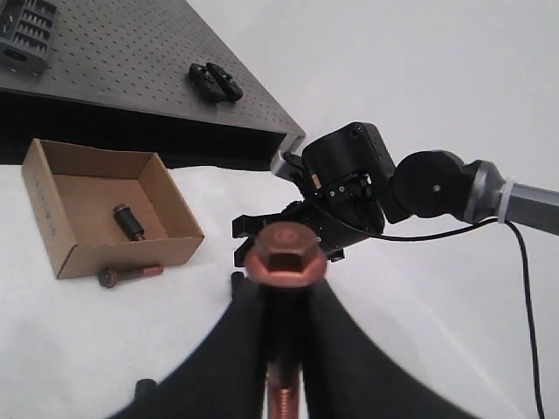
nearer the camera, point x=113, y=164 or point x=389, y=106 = point x=113, y=164
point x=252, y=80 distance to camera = 101 cm
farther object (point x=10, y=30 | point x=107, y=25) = point x=107, y=25
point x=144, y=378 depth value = 39 cm
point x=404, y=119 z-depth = 80 cm
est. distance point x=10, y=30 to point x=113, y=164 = 21 cm
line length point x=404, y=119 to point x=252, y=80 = 38 cm
